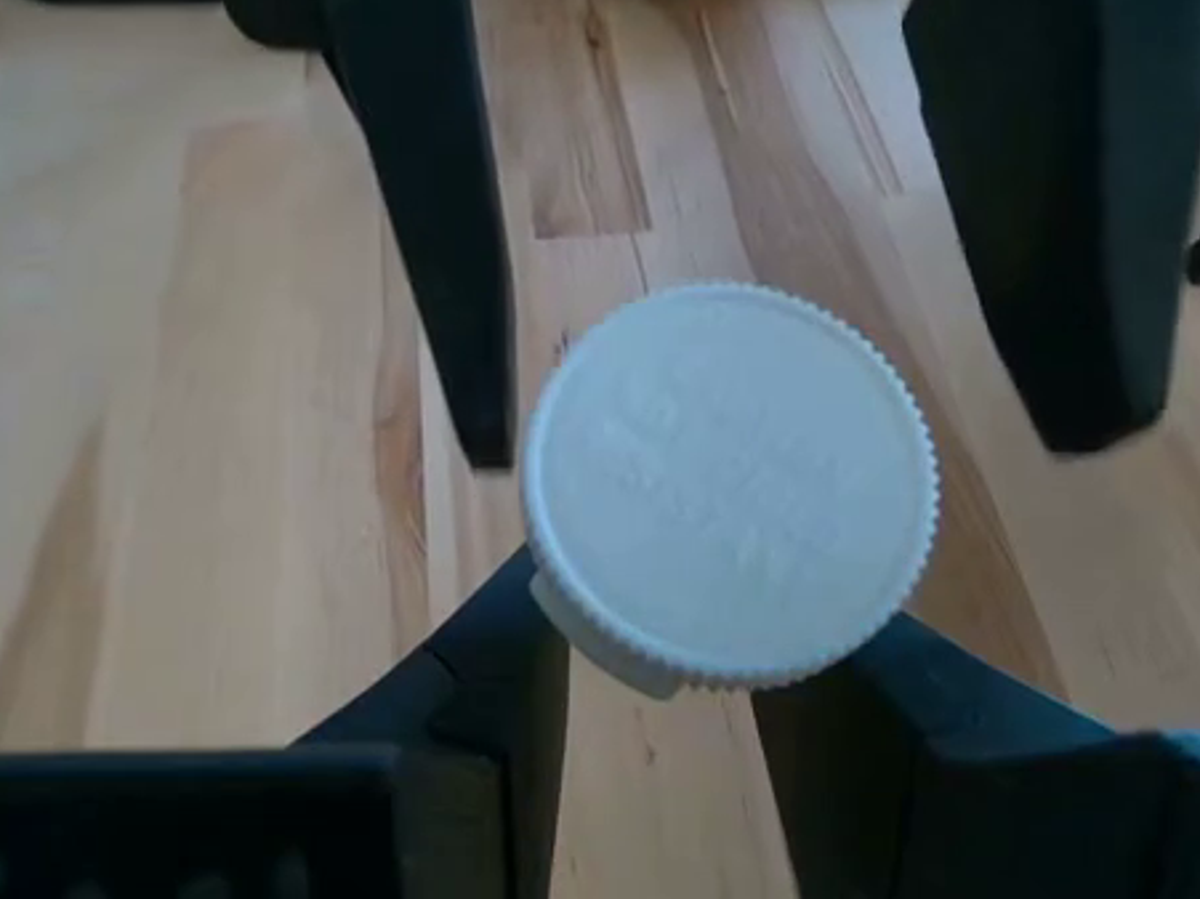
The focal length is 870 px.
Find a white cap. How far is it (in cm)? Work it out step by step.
Location: (730, 477)
Edge pixels: (526, 504), (934, 468)
Size in the image = √((934 − 526)² + (504 − 468)²) = 410 px
Physical size ≈ 2.8 cm
Distance = focal length × physical size / size in the image = 870 × 2.8 / 410 = 5.9 cm
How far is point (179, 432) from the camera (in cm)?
27.6
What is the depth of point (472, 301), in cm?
8.1
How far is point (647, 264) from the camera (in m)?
0.311
